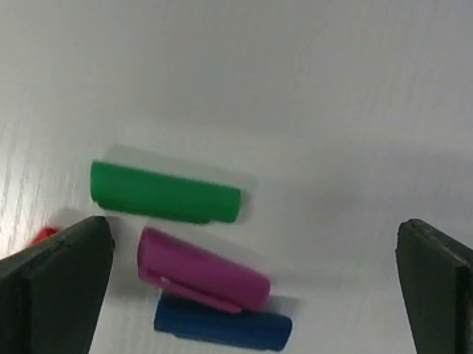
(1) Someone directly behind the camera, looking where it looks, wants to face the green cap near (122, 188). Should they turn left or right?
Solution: left
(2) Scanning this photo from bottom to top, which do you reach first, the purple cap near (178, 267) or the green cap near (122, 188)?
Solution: the purple cap
